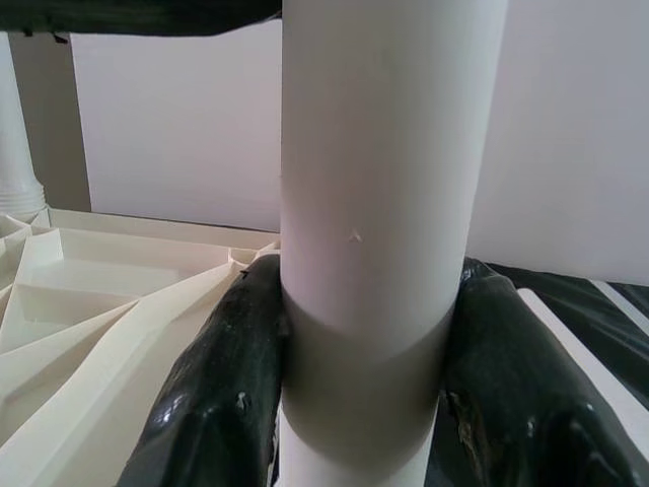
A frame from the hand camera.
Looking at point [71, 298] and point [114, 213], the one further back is point [114, 213].
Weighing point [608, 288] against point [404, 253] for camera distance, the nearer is point [404, 253].
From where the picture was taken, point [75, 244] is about 50.0 cm away.
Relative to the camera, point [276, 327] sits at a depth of 7.1 cm.
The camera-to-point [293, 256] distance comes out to 7.0 cm.
